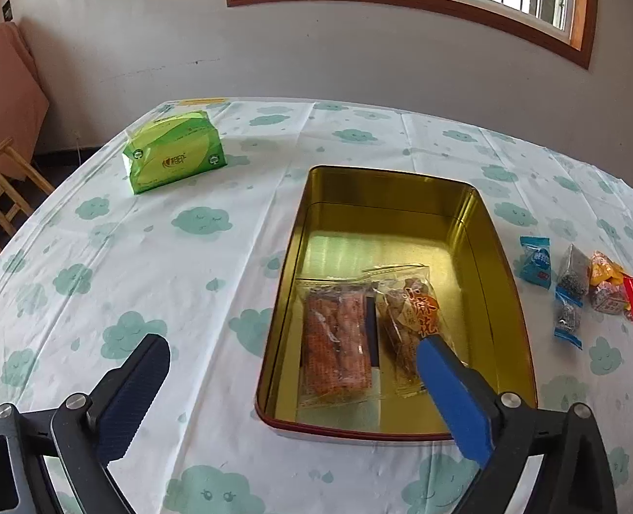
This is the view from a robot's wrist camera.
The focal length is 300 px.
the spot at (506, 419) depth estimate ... 2.3 inches
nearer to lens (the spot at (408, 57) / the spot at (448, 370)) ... The spot at (448, 370)
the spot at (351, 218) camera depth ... 12.1 inches
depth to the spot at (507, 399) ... 2.6 inches
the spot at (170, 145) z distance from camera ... 12.9 inches
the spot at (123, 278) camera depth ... 9.9 inches
